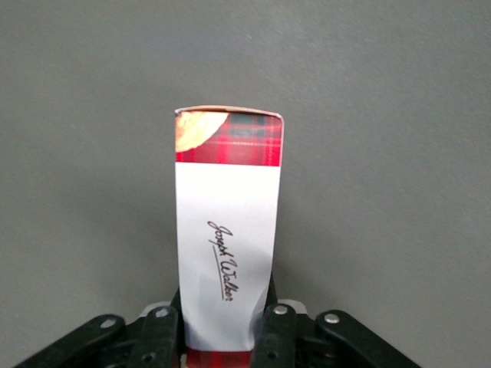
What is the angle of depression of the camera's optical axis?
81 deg
